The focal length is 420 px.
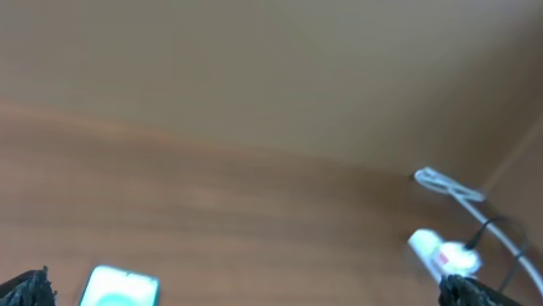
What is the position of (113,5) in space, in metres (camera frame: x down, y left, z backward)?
(-0.195, 0.209, -0.540)

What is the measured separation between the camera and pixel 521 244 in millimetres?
915

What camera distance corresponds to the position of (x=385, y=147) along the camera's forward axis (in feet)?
2.922

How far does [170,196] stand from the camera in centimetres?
56.5

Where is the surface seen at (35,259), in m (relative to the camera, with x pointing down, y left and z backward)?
(0.105, 0.234, -0.403)

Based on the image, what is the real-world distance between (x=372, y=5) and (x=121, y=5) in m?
0.389

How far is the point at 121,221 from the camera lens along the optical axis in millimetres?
491

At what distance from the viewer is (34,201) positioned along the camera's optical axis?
46.0 cm

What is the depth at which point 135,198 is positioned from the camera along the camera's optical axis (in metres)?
0.532

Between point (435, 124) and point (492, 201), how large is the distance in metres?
0.289

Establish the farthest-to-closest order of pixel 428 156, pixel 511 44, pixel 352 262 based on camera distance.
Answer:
pixel 428 156, pixel 511 44, pixel 352 262

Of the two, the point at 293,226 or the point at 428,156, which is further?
the point at 428,156

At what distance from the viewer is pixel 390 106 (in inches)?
32.39

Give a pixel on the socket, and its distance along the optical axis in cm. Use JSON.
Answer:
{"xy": [437, 252], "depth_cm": 67.6}

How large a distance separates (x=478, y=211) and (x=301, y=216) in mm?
529

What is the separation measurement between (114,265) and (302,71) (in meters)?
0.429

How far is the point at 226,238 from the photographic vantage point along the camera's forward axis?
0.546 meters

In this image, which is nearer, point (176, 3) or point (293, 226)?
point (176, 3)
